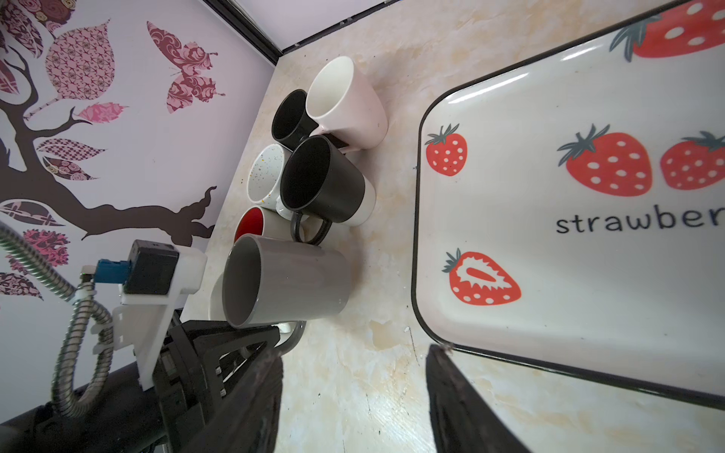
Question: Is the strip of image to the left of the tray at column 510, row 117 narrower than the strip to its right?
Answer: No.

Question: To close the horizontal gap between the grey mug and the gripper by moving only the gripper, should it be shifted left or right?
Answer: Left.

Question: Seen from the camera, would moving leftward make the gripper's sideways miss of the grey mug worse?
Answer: No.

